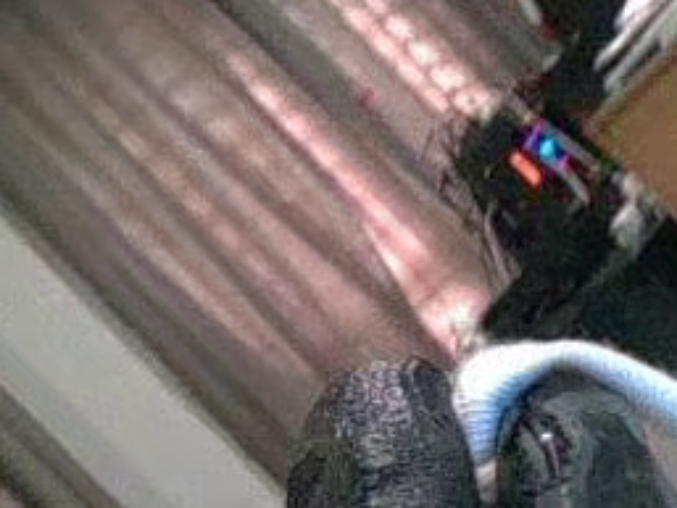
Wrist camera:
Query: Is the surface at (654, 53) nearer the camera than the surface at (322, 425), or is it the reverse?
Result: The surface at (322, 425).
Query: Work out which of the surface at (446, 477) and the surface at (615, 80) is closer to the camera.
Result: The surface at (446, 477).
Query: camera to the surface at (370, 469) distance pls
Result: Approx. 2.9 inches.
